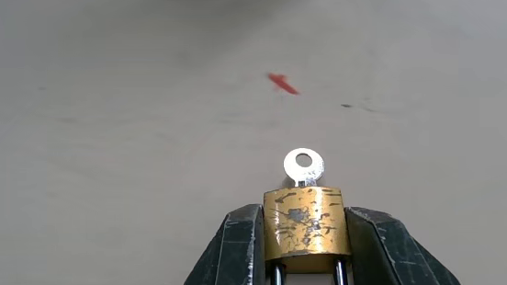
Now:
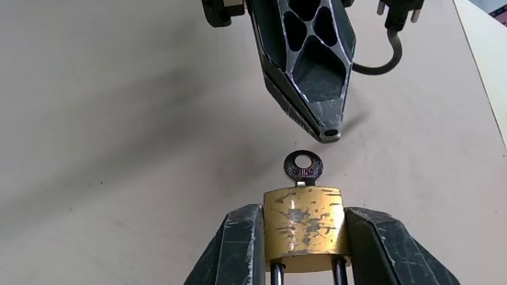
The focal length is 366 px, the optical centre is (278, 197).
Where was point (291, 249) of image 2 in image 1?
moved
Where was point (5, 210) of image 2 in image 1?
out of view
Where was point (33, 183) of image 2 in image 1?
out of view
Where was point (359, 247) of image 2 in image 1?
on the gripper
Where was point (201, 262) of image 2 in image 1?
on the gripper
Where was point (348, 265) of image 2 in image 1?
on the gripper
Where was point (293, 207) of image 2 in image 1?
moved
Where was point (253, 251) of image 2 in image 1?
on the gripper
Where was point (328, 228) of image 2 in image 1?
moved
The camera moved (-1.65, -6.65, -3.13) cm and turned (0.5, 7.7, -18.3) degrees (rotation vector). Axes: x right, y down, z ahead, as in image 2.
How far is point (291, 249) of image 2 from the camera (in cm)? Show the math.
Same point in image 1: it moved, so can't triangulate
Depth by eye ≈ 9.8 cm
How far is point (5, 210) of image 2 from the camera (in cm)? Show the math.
Same point in image 1: out of view, so can't triangulate
Depth by eye ≈ 14.1 cm
